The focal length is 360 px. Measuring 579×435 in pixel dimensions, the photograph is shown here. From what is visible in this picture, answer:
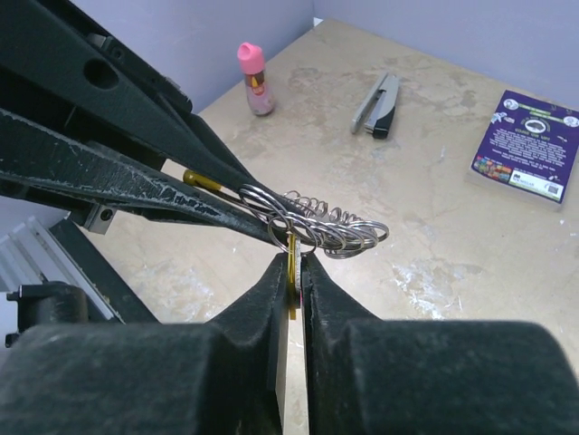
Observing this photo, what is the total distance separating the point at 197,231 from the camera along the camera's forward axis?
0.558 m

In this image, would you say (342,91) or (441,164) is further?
(342,91)

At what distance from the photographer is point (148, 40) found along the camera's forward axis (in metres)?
0.590

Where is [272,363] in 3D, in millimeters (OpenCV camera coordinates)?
(-4, 26, 66)

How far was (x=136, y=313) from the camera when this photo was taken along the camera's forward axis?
19.61 inches

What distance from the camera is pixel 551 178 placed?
507mm

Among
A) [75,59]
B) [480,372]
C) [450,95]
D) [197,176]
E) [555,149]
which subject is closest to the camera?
[480,372]

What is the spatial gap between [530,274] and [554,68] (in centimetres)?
37.0

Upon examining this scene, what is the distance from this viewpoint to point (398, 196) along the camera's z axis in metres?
0.547

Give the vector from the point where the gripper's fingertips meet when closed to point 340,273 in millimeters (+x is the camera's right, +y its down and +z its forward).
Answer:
(63, 55, 343)

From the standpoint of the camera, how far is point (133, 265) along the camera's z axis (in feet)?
1.772

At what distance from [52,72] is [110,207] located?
76mm

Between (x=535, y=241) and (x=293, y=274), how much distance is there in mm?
482

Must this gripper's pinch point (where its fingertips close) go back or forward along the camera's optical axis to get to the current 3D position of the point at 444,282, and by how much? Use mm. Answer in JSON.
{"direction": "forward", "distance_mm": 317}

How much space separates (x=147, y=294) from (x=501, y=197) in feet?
1.773

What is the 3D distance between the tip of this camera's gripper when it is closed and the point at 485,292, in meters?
0.398

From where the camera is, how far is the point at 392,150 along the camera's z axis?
59.6 cm

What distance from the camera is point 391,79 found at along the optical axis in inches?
25.77

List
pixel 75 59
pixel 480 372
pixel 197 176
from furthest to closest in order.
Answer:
pixel 197 176
pixel 75 59
pixel 480 372

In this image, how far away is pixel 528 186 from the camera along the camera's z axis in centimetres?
50.6

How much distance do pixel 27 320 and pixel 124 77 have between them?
0.345 m

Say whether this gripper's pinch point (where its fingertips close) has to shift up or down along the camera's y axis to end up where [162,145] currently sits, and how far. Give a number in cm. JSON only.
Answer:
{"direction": "up", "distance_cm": 4.1}

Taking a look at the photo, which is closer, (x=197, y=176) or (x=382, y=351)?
(x=382, y=351)

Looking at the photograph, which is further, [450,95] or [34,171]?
[450,95]

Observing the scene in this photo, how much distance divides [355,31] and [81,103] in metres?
0.817

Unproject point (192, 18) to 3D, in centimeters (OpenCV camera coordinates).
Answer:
(-18.4, -36.3, 62.7)

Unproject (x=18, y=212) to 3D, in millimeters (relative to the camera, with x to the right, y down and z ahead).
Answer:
(-461, -16, 584)
